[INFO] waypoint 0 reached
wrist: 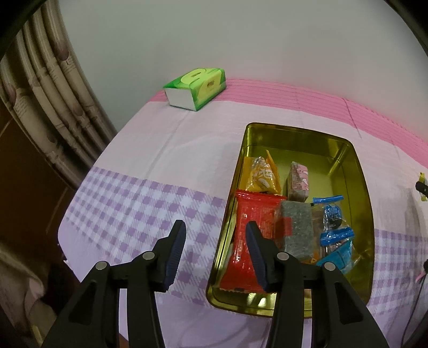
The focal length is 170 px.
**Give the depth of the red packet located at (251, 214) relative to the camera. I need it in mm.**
170 mm

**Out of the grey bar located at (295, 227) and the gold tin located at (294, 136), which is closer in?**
the grey bar

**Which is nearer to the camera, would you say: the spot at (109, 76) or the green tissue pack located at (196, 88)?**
the green tissue pack located at (196, 88)

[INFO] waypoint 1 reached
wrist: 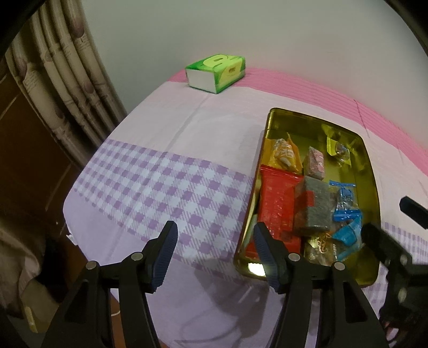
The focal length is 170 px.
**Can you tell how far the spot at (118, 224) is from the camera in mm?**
205 mm

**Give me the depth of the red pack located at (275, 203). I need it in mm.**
169 mm

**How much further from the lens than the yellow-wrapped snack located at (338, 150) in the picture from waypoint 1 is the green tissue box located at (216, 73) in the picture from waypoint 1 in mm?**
92 mm

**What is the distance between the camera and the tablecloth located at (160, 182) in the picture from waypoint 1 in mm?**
233 mm

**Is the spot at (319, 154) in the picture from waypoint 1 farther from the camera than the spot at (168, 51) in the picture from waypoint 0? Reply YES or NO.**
NO

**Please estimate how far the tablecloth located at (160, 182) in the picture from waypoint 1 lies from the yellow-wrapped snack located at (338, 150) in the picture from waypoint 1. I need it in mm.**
289 mm

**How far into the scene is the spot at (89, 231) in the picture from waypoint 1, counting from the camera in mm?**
201 mm

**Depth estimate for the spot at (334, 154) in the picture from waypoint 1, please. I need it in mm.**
215 mm

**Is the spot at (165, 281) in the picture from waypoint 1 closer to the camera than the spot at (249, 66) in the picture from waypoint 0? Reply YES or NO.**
YES

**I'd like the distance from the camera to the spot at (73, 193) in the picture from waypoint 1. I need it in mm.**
241 mm

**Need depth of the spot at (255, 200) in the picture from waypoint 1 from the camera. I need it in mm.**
177 mm

